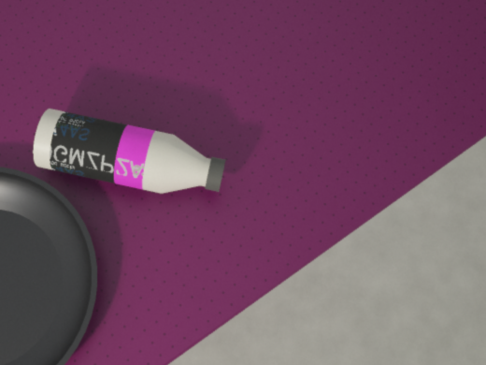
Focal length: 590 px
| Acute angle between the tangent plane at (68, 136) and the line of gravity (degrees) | 84 |
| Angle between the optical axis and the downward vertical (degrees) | 18 |
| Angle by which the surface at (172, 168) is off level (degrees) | 34 |
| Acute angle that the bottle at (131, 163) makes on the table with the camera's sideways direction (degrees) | 11 |
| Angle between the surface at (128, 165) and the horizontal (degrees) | 36 |
